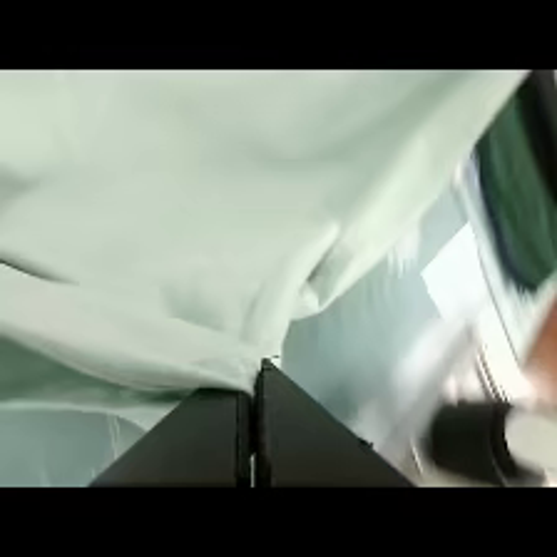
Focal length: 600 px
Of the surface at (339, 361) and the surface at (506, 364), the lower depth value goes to the surface at (339, 361).
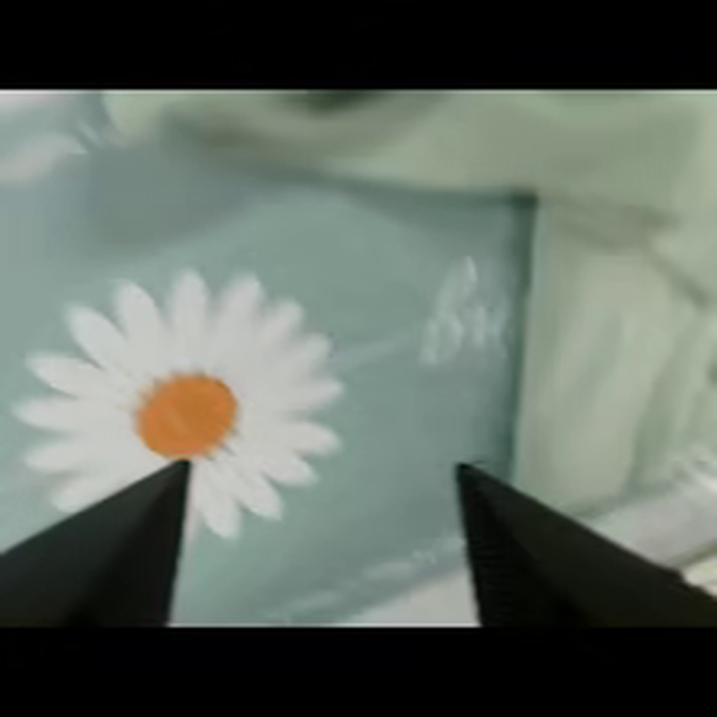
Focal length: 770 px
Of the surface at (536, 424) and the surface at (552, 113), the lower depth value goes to the surface at (552, 113).
